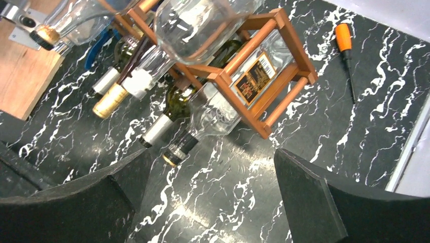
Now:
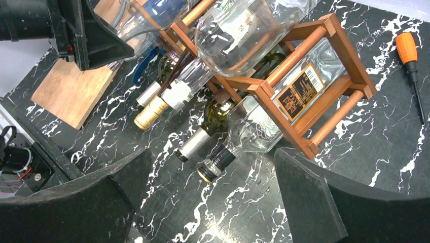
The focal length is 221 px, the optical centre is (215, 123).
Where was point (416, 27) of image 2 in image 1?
[351, 18]
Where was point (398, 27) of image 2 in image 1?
[337, 18]
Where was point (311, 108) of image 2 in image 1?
[265, 93]
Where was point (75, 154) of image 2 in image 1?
[24, 147]
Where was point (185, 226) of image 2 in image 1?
[153, 209]
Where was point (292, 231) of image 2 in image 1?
on the gripper
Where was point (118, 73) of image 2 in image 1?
[67, 57]
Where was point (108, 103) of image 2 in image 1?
[58, 90]
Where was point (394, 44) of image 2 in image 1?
[334, 34]
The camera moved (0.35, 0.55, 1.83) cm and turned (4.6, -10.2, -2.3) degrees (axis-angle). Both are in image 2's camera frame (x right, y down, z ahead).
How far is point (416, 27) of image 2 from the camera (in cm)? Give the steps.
Same point in image 1: (351, 18)
Lens distortion: small
With the camera's turn undone = (351, 18) rotated by (-4.6, 10.2, 2.3) degrees = (411, 33)
Disparity in y = 33 - 27 = 6 px, too small to triangulate
Depth ≈ 45.7 cm
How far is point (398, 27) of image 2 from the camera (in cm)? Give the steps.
Same point in image 1: (337, 18)
Lens distortion: small
With the camera's turn undone = (337, 18) rotated by (-4.6, 10.2, 2.3) degrees = (393, 34)
Disparity in y = 34 - 27 = 7 px, too small to triangulate
Depth ≈ 46.5 cm
